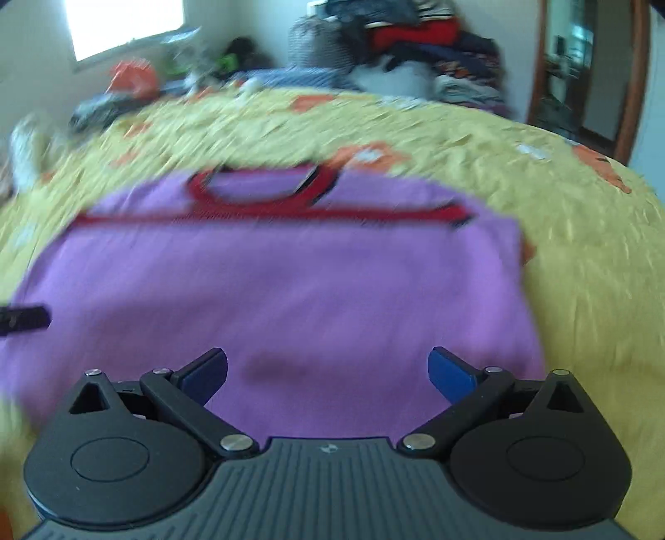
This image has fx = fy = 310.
Tell me how far into the scene the yellow flowered bedspread at (x=582, y=232) sits, measured from the camera.
~23.2 cm
Quick one: depth of the spot at (x=128, y=395)?
~7.4 cm
Does the spot at (x=551, y=321) lie beyond 13 cm of the camera?
Yep
Which one is more in the foreground, the spot at (x=113, y=366) or the spot at (x=248, y=86)?
The spot at (x=113, y=366)
Which is more close to camera, the spot at (x=556, y=207) or the spot at (x=402, y=143)?
The spot at (x=556, y=207)
